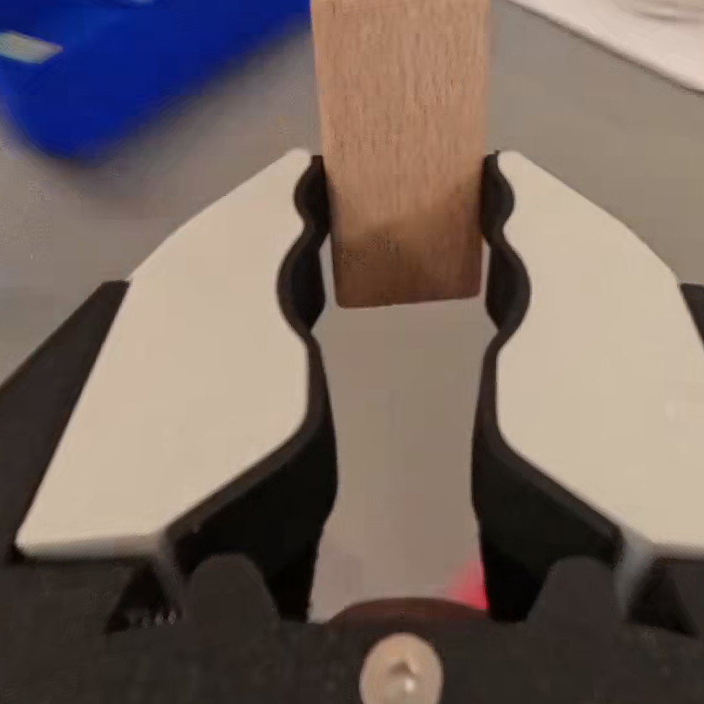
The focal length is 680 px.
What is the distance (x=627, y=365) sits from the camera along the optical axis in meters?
0.08

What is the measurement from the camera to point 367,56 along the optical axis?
104mm

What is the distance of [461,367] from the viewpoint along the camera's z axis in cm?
36.0

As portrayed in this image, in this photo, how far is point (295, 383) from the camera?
81mm

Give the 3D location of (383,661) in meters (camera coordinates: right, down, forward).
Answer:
(0.003, 0.022, 0.057)

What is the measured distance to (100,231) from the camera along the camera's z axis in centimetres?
47.6

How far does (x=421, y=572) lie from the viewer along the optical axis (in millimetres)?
320

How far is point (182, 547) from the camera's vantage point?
0.07m

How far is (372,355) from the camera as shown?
1.236 ft

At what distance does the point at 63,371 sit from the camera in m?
0.09
